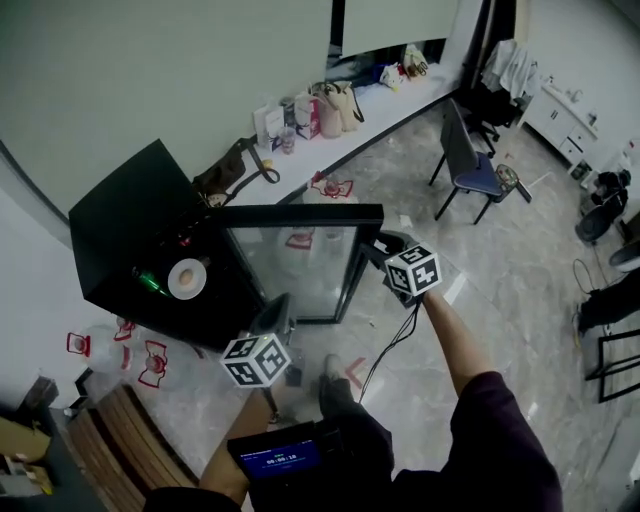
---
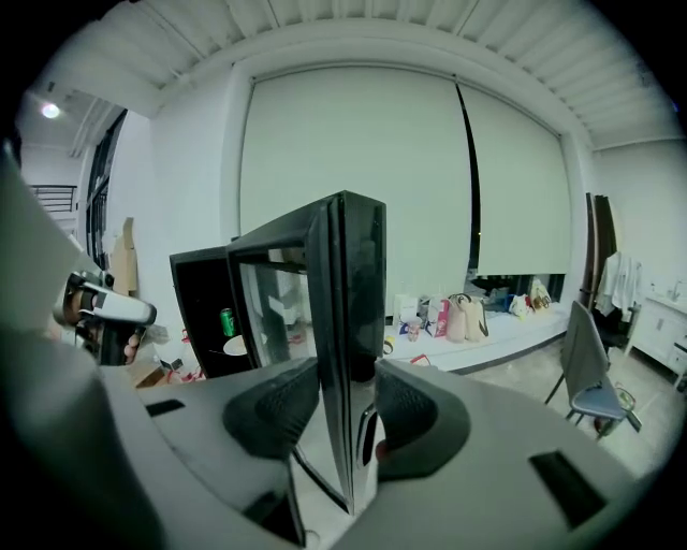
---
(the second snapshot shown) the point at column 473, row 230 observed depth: 98.9 cm
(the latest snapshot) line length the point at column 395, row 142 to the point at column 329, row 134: 43.0 cm
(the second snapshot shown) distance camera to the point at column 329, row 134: 83.0 cm
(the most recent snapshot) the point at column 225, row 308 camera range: 61.3 cm
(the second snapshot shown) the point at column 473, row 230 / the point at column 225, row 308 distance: 159.2 cm
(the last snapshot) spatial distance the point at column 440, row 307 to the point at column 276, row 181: 134.0 cm
